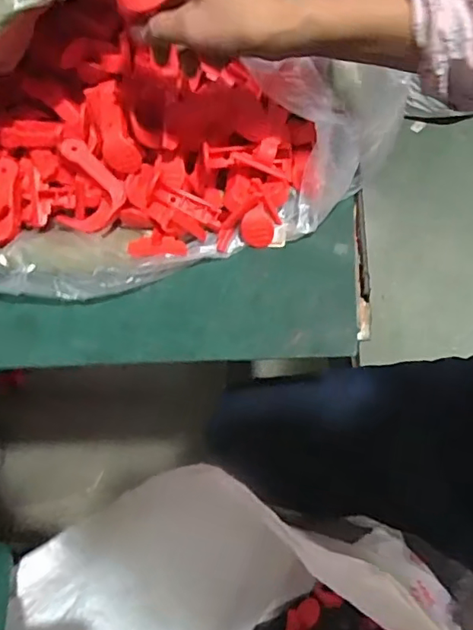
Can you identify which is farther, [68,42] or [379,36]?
[68,42]

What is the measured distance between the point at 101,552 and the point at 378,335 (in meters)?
0.995

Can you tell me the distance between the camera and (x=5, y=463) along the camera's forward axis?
126.7 cm

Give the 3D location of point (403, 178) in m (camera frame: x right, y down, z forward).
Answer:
(0.460, -0.374, 1.364)

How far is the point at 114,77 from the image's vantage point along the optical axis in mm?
513

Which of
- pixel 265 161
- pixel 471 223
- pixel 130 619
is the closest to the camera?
pixel 265 161

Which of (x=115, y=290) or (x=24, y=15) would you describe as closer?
(x=24, y=15)

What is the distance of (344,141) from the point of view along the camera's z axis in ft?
1.496

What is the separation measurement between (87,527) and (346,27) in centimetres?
40.4

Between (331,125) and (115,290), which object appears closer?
(331,125)

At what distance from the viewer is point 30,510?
3.941ft

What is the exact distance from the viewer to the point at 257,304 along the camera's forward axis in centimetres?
49.6

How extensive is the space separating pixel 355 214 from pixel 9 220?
31.3cm

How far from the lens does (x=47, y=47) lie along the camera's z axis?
1.737 feet

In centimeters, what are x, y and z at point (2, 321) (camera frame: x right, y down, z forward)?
(-19.4, 0.0, 54.8)

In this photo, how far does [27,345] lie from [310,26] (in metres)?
0.359

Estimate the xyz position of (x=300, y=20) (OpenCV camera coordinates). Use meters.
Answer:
(0.045, -0.198, 0.342)

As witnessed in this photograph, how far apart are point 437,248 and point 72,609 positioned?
1088mm

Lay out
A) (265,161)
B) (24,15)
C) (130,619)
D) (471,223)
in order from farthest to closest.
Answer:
1. (471,223)
2. (130,619)
3. (265,161)
4. (24,15)

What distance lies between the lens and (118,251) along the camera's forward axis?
0.526 meters

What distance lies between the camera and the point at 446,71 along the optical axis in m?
0.340

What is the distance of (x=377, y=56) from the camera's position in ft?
1.180

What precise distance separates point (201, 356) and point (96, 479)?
0.825m
